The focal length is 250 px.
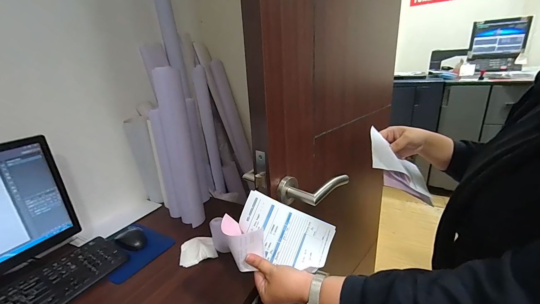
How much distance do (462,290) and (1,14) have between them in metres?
0.757

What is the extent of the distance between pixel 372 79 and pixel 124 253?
83.0 centimetres

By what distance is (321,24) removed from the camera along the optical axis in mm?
472

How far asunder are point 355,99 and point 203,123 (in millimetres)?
709

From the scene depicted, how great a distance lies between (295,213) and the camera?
0.433 metres

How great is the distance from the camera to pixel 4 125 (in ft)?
1.728

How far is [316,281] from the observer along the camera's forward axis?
355 millimetres

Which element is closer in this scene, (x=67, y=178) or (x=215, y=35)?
(x=67, y=178)

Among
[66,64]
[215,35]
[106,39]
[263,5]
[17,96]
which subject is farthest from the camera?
[215,35]

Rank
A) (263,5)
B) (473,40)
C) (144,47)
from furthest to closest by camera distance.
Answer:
1. (473,40)
2. (144,47)
3. (263,5)

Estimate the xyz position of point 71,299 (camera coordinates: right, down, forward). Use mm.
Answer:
(-447, 332, 563)

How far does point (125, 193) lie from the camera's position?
3.110 ft

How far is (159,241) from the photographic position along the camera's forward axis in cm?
74.1

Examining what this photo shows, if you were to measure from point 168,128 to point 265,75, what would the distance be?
0.476 metres

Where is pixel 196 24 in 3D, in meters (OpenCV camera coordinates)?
(-0.330, -0.569, 1.118)

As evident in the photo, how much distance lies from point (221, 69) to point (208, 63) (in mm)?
63

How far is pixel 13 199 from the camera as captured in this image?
0.570m

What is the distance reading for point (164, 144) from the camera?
0.771 meters

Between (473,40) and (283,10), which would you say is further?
(473,40)

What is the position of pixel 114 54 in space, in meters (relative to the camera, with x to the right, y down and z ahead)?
(-0.482, -0.302, 0.773)

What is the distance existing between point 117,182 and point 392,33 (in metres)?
1.051

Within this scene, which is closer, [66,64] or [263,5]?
[263,5]

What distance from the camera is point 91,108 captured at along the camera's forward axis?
0.733m
